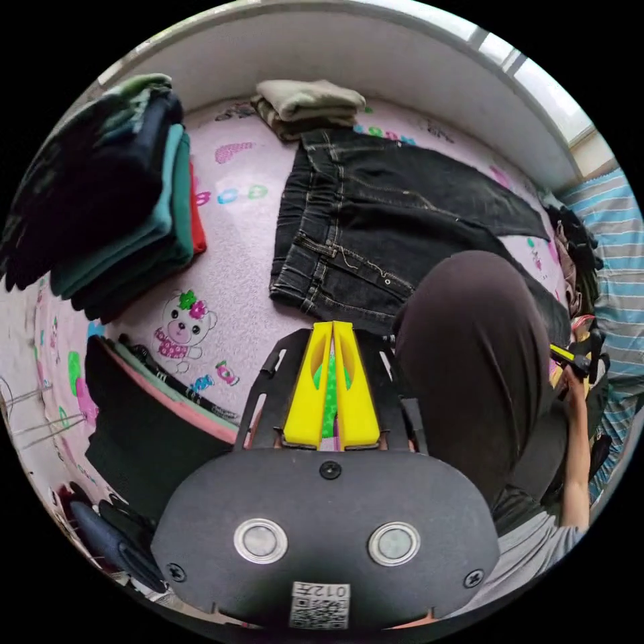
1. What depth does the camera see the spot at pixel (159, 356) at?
roughly 26 centimeters
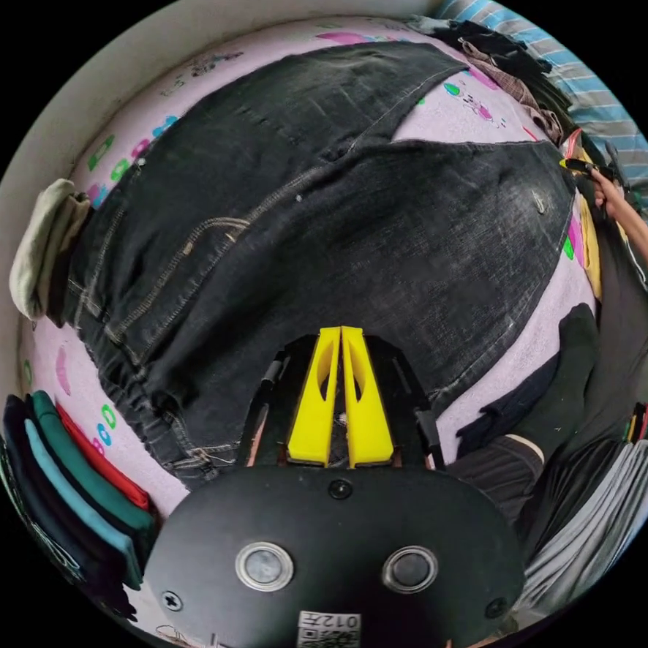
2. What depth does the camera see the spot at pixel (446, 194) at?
roughly 19 centimeters
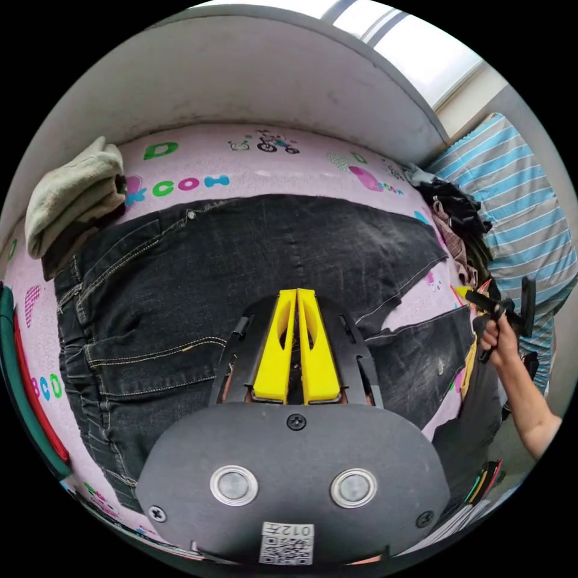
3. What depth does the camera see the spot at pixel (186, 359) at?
roughly 21 centimeters
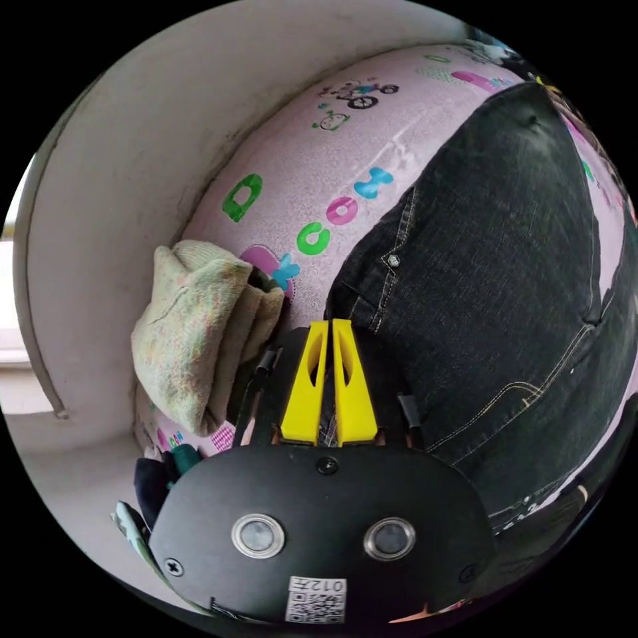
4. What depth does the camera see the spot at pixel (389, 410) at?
roughly 7 centimeters
